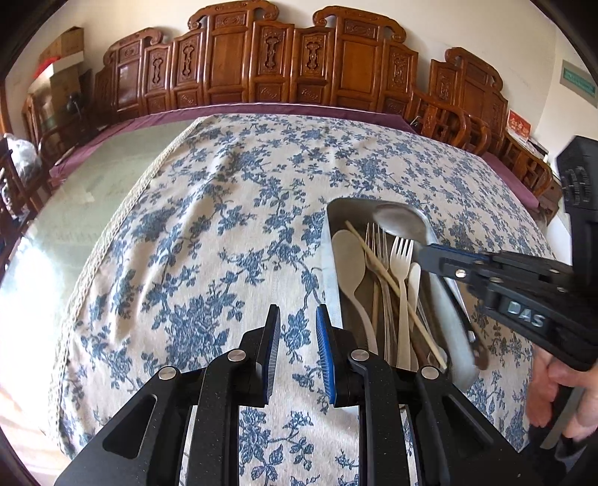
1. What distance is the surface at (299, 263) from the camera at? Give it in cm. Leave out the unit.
25.1
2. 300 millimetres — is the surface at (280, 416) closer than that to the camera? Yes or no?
Yes.
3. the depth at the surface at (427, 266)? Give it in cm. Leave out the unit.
15.0
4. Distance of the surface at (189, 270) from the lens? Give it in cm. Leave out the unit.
23.4
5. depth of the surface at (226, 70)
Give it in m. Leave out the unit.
0.917
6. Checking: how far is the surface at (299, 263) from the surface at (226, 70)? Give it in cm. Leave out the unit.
127.9
